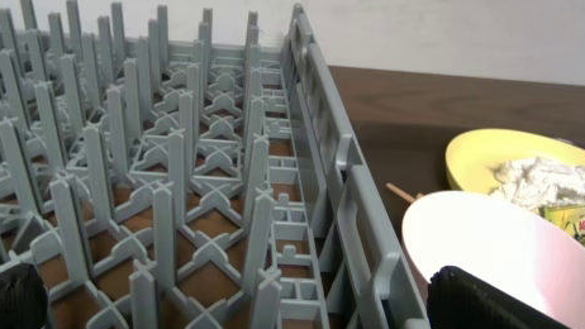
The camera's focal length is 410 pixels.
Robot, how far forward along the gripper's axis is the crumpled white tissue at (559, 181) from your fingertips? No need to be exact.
23 centimetres
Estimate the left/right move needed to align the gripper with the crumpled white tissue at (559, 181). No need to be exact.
right: 28 centimetres
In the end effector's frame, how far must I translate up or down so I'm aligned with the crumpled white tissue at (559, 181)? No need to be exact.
down: 11 centimetres
